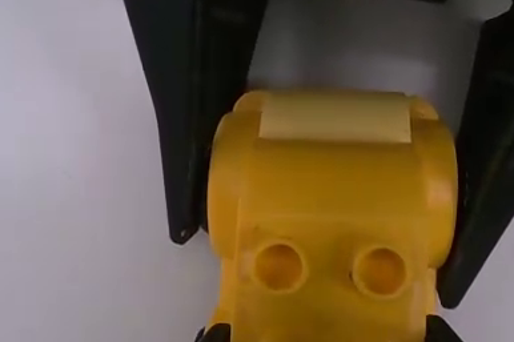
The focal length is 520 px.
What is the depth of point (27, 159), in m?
0.146
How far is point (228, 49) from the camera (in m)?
0.118
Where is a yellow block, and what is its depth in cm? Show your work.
Position in the image: (332, 185)
Opposite edges: (221, 282), (433, 282)
Span in pixels = 433 - 221 = 212 px
Real span ≈ 3.9 cm
Depth = focal length · real span / span in pixels = 520 · 3.9 / 212 = 9.6 cm
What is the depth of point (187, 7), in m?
0.096
